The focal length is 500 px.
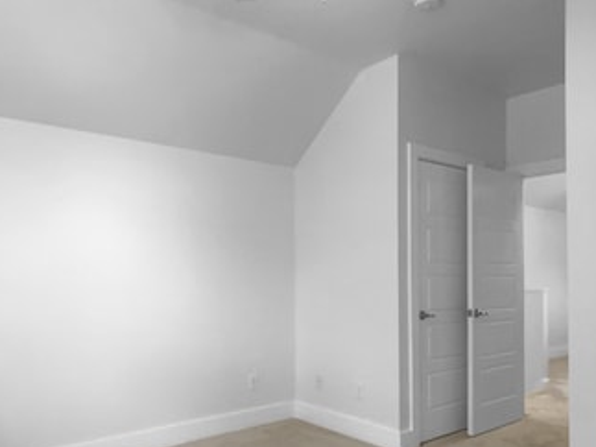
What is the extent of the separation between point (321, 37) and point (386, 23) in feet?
1.33

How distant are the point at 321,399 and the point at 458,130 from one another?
2.38 meters

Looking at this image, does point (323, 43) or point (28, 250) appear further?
point (323, 43)

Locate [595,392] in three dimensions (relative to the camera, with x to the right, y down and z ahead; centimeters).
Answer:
(148, 88, 282)

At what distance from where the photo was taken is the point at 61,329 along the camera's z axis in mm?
2931

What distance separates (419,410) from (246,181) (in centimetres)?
216

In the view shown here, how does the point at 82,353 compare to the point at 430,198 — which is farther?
the point at 430,198

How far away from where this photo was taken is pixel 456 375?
4.04 meters

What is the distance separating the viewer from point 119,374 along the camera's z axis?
3.18 m

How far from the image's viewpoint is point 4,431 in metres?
2.62

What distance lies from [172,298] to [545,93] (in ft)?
11.3

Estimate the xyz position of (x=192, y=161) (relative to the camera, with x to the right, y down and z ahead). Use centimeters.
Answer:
(-84, -47, 378)

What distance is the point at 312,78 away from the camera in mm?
3803

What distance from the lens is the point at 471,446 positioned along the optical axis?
370 cm

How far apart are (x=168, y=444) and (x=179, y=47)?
106 inches

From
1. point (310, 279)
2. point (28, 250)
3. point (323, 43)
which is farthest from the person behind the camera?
point (310, 279)

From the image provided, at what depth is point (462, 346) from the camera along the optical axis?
4110 millimetres

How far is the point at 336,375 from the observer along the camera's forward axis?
398cm

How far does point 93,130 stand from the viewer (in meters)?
3.18

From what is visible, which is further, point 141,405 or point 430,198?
point 430,198

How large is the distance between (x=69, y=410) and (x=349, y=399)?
2.06 metres

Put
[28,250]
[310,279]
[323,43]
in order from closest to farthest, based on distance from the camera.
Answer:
[28,250] → [323,43] → [310,279]

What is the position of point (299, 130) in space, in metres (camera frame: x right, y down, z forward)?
(-0.03, -0.75, 4.14)
